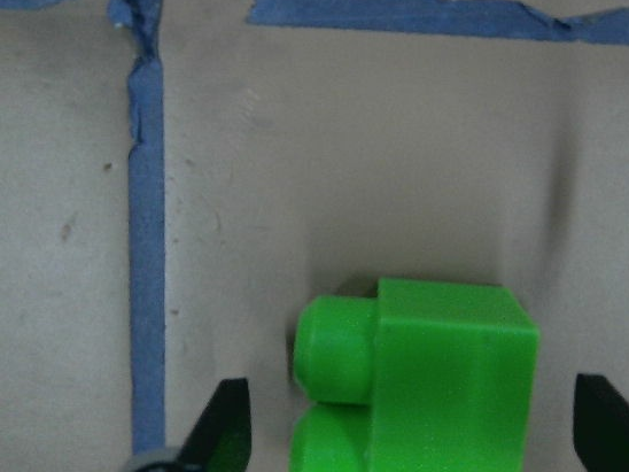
Q: Is the green block seen at 417,374 less than 7 cm from the gripper's fingertips?
A: Yep.
